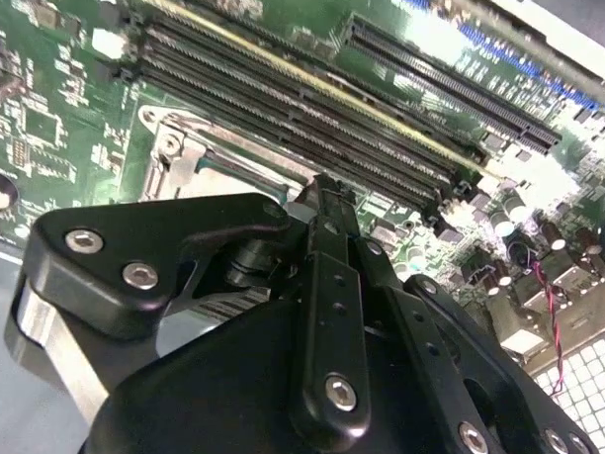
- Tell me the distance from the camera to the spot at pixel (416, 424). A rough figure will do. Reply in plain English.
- I'd estimate 7 centimetres.
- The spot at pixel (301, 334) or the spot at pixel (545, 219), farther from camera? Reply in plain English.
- The farther one is the spot at pixel (545, 219).
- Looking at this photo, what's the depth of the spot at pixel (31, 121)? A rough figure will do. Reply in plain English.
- I'd estimate 17 centimetres.
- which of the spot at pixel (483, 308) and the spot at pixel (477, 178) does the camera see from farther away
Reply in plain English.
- The spot at pixel (483, 308) lies farther out.
